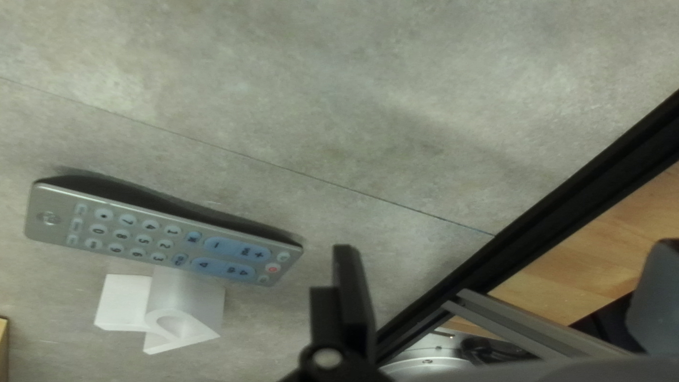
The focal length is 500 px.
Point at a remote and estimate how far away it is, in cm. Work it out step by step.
Pixel: (96, 214)
Opposite edges: (29, 200), (299, 257)
Apparent span = √((299 − 29)² + (257 − 200)²) = 276 px
Actual span ≈ 14.9 cm
Distance from the camera = focal length × actual span / apparent span = 500 × 14.9 / 276 = 27.0 cm
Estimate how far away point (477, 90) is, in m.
0.24
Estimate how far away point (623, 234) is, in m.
0.34
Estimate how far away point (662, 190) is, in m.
0.30
